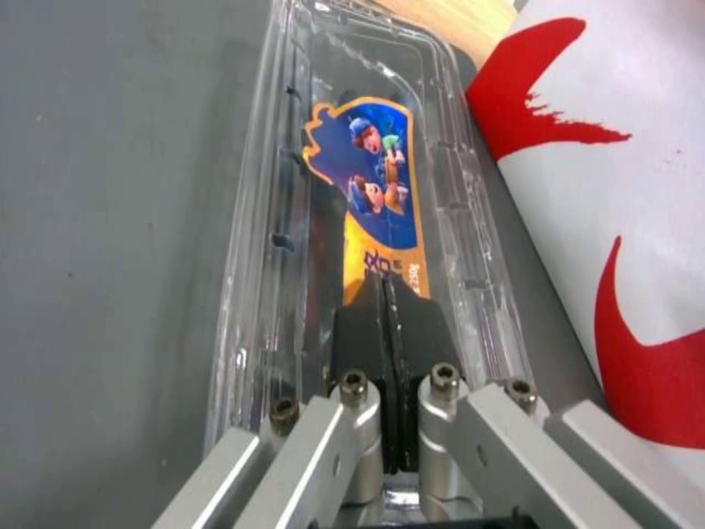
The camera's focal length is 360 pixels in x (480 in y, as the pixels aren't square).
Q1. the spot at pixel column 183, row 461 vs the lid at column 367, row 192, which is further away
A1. I'd go with the lid at column 367, row 192.

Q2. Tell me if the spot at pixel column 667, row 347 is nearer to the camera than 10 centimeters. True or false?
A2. false

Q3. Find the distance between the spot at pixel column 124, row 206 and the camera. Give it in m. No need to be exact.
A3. The depth is 0.14 meters.

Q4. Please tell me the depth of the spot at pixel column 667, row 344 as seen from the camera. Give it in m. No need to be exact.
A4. Depth: 0.22 meters.

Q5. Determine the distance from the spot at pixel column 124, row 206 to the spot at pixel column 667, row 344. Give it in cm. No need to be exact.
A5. The distance is about 29 centimeters.

